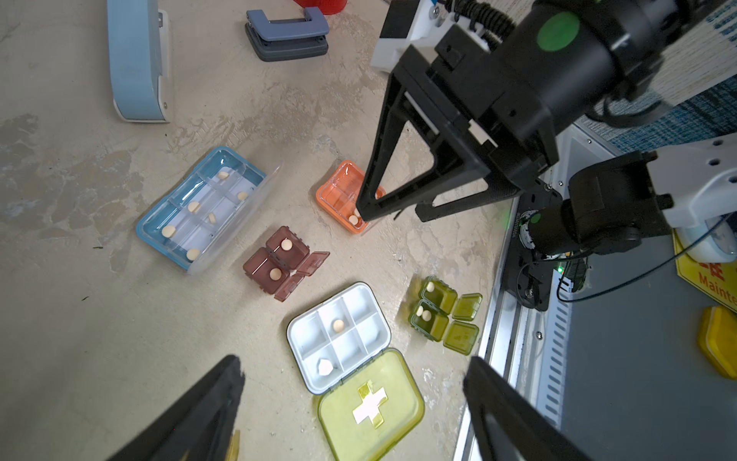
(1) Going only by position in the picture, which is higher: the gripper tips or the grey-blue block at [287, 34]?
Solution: The grey-blue block at [287, 34].
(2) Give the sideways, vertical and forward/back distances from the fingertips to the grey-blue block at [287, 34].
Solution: Left: 3.4 inches, then up: 5.6 inches, then forward: 13.2 inches.
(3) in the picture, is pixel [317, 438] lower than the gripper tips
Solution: Yes.
